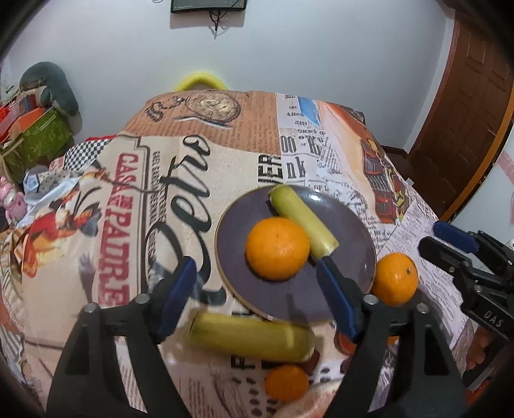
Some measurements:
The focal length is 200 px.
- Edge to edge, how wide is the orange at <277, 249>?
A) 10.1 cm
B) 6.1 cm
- B
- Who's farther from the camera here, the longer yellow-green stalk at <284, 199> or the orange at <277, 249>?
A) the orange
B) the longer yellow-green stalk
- B
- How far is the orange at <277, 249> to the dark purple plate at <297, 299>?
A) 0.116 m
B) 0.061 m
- B
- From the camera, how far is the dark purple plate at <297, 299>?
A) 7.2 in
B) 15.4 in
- A
